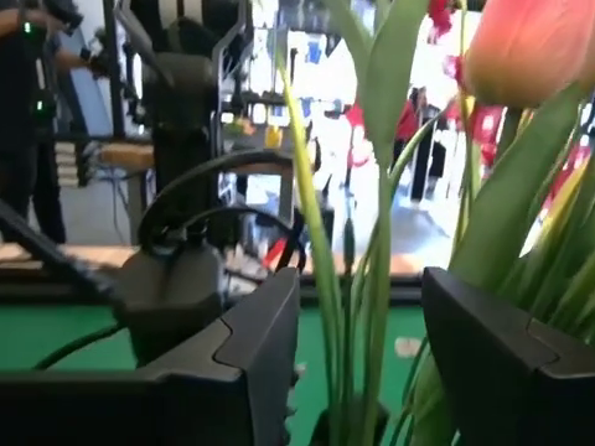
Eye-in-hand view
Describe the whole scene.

A black two-fingered gripper reaches toward green stems and leaves, with a pink flower bud at the upper right, above a green surface. Behind them are black robotic equipment and cables, and a bright, blurry room with people in the background.

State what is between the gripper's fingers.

Slender green stems and leaves are between the gripper's two fingers.

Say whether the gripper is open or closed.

The gripper is open, with a wide gap between its two black fingers.

Of the spot at x=317, y=336 and the pale pink tulip bud at x=533, y=45, which has the smaller depth?

pale pink tulip bud at x=533, y=45

